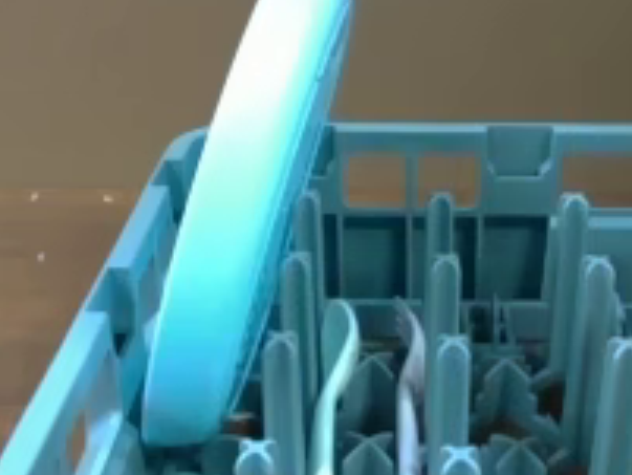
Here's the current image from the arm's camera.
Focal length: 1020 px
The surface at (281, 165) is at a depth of 283 millimetres.
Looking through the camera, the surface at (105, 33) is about 599 millimetres away.
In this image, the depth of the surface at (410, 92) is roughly 602 millimetres.
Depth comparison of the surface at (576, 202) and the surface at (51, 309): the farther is the surface at (51, 309).
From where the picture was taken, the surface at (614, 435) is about 319 millimetres away.
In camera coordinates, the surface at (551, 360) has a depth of 428 millimetres.
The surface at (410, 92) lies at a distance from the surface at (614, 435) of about 322 millimetres.
